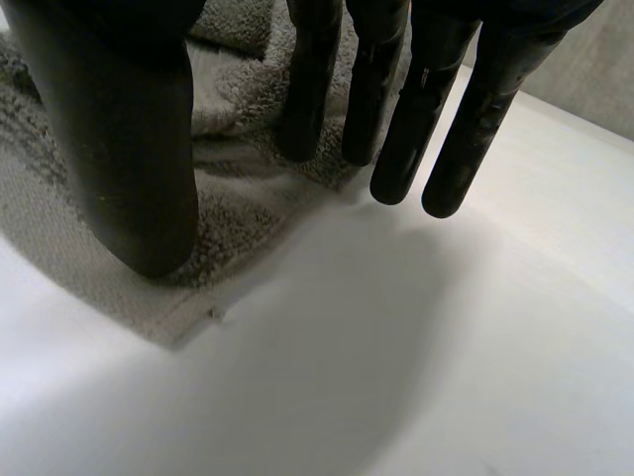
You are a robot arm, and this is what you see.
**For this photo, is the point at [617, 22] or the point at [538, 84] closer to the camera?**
The point at [617, 22], it seems.

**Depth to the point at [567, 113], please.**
Estimated at 60.3 centimeters.

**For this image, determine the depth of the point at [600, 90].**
58.4 centimeters from the camera.

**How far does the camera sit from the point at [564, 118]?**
Close to 57.1 centimeters.

